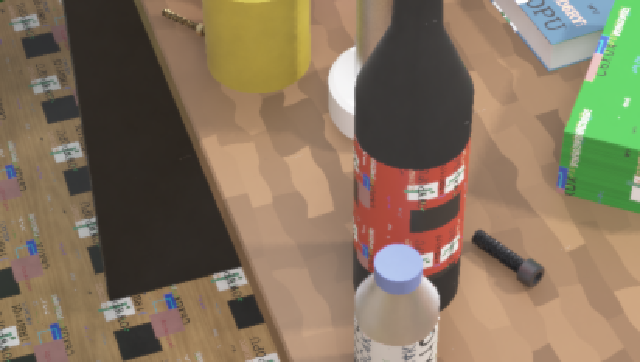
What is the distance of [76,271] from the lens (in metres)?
2.369

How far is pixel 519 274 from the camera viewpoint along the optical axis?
3.673ft

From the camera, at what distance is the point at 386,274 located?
0.978 meters

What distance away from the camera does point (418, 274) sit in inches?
38.53

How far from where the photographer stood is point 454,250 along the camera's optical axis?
3.537 feet

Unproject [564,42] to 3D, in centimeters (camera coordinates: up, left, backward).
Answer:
(11.1, -19.7, -127.1)

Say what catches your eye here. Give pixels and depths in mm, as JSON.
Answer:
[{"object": "mug", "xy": [257, 30], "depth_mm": 1222}]

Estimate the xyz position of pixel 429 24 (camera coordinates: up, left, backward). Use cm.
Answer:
(9.4, -6.6, -94.3)

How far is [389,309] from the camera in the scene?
989mm

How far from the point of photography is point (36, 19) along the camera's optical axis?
2.773m

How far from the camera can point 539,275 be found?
1.125 m
